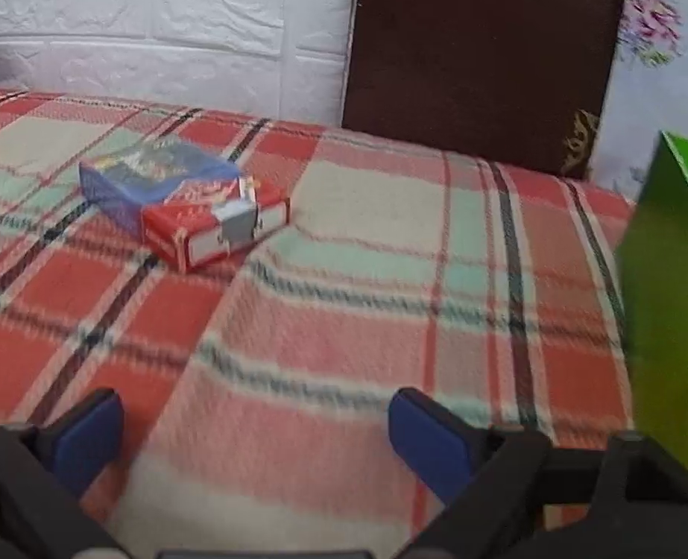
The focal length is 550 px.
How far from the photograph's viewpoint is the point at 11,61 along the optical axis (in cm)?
37.4

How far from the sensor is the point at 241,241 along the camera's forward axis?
0.218 meters

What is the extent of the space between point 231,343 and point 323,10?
0.257 meters

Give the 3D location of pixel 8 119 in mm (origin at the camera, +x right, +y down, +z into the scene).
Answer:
(-215, -105, 303)

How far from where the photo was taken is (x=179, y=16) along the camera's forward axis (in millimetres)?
347

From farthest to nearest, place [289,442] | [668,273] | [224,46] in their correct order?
[224,46], [668,273], [289,442]

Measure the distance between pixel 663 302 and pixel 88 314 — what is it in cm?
20.2

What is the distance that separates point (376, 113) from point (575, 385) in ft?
0.766

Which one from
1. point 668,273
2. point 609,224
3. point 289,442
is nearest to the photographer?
point 289,442

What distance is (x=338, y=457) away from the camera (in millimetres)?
146

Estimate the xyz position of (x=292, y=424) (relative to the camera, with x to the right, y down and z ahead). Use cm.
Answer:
(-1.4, 4.1, 15.3)

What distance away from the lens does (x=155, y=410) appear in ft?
0.489

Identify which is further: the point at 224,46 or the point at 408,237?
the point at 224,46

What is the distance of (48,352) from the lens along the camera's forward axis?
159 millimetres

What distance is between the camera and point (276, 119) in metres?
0.382

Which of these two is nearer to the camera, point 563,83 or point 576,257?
point 576,257

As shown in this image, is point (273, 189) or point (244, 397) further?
point (273, 189)

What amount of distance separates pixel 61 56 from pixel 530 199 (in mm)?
356

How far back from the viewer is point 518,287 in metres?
0.222

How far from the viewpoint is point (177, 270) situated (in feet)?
0.666

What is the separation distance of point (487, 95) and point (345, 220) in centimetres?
15.3

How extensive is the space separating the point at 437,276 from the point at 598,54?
0.202 meters

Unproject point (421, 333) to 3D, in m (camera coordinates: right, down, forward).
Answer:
(0.027, 0.019, 0.191)
